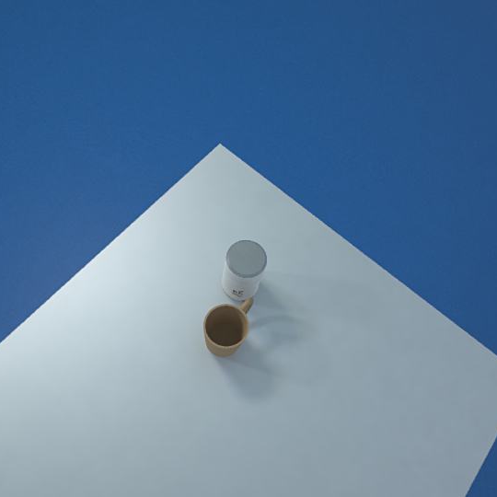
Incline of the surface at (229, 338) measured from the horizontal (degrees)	0°
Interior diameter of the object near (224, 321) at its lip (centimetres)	7 centimeters
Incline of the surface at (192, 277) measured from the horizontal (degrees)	0°
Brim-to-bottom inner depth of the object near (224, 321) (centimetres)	8 centimeters
